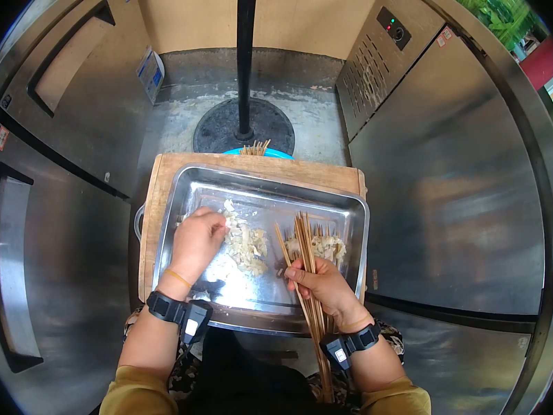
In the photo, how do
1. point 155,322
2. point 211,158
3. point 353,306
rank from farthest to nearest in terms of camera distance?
point 211,158, point 353,306, point 155,322

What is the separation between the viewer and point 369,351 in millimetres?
252

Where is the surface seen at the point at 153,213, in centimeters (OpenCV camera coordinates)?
(-25.3, 1.1, 38.7)

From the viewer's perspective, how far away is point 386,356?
0.792 feet

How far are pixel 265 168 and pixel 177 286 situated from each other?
292 mm

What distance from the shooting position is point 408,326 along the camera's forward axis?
1.321 feet

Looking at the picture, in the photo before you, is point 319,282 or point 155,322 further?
point 319,282

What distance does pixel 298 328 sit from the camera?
1.176 feet

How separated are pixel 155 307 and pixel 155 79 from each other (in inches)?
30.41

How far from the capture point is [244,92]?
21.42 inches

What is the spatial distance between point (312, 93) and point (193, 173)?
0.810 m

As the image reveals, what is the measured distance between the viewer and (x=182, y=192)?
37.6 cm

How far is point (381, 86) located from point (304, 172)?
40.2cm

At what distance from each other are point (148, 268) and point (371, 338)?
428 mm

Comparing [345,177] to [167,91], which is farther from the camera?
[167,91]

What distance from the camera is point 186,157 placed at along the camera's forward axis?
430mm

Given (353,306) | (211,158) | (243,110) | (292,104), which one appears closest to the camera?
(353,306)

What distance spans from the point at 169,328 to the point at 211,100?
92.5cm

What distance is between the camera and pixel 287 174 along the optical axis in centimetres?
44.7

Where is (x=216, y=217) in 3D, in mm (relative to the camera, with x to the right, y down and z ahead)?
(-97, 16, 335)

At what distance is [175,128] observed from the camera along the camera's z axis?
81.6cm

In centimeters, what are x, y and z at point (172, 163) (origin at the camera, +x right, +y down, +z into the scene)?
(-22.7, -9.6, 42.0)

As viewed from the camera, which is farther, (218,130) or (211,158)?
(218,130)
